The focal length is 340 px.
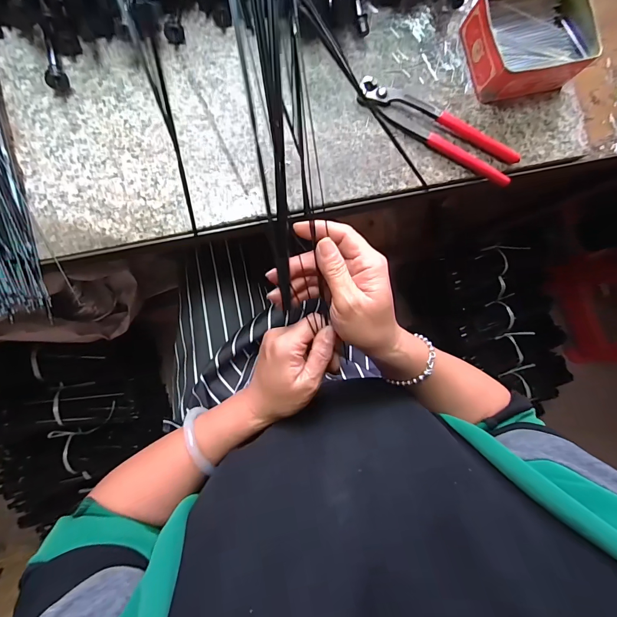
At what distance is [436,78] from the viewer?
390mm

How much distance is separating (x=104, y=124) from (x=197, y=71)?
0.372 feet

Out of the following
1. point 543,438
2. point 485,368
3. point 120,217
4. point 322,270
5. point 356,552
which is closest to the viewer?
point 356,552

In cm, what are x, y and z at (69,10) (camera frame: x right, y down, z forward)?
(-22.9, -28.6, 32.2)

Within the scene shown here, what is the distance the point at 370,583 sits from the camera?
206 mm

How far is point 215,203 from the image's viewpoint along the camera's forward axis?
1.173 ft

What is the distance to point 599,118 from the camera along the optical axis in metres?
0.446

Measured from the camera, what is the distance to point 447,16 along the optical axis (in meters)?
0.393

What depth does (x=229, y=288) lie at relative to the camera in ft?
1.670

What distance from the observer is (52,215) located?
34.0 cm

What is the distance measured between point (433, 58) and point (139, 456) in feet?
1.774

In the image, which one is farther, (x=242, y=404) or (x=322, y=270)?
(x=242, y=404)

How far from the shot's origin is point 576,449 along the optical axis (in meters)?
0.288

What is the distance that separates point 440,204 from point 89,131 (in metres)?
0.907

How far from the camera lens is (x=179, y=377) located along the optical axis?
0.491m

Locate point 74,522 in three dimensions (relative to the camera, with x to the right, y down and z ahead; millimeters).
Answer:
(-199, 183, 287)

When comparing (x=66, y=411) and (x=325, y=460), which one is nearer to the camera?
(x=325, y=460)

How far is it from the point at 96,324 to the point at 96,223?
19.99 inches

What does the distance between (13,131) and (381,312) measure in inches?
15.94

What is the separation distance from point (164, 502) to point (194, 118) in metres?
0.380

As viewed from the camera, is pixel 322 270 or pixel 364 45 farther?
pixel 364 45

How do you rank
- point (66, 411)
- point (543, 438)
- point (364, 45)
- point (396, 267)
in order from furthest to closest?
1. point (396, 267)
2. point (66, 411)
3. point (364, 45)
4. point (543, 438)

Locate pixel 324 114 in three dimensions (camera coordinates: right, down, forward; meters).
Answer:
(0.018, -0.217, 0.376)
